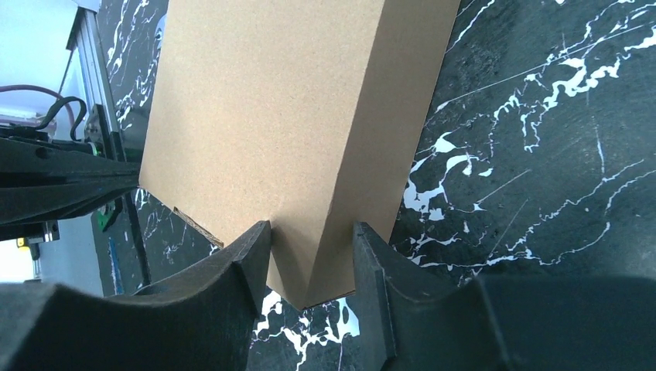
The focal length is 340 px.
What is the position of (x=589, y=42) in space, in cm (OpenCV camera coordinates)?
(10.1, -5.7, 12.8)

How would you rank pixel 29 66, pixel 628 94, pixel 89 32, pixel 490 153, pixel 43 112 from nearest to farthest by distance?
pixel 628 94 → pixel 490 153 → pixel 89 32 → pixel 29 66 → pixel 43 112

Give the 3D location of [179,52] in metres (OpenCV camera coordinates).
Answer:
(-0.096, -0.088, 0.215)

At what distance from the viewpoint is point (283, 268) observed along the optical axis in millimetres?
152

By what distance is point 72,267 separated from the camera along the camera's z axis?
583 millimetres

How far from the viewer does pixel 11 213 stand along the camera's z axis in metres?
0.200

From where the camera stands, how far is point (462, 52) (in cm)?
16.0

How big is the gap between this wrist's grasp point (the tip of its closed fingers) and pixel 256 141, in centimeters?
5.2

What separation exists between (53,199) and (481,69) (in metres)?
0.270

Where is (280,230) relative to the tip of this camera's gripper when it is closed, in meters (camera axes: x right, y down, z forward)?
(-0.014, 0.002, 0.005)

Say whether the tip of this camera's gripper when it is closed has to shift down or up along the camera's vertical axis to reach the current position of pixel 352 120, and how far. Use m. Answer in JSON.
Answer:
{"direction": "up", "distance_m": 0.045}

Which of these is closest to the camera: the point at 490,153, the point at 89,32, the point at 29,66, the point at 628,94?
the point at 628,94

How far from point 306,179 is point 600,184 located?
0.373ft

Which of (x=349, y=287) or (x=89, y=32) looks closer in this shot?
(x=349, y=287)

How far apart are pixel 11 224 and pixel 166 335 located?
24.7 centimetres

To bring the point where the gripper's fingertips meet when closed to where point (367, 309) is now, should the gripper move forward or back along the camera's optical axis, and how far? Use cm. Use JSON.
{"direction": "back", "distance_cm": 5.4}

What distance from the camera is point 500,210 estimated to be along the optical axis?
0.481 feet

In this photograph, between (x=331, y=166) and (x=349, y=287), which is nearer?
(x=331, y=166)

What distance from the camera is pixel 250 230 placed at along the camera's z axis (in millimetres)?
128

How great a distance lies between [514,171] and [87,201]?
0.292 metres

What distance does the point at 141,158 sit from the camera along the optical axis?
0.409 m

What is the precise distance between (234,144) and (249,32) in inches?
2.30

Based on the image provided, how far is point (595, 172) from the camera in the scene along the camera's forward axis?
12.6 centimetres

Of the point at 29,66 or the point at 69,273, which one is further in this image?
the point at 29,66

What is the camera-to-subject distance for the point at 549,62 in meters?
0.137

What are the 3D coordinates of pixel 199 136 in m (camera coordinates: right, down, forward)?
(-0.077, -0.031, 0.199)

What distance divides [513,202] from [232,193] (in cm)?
13.5
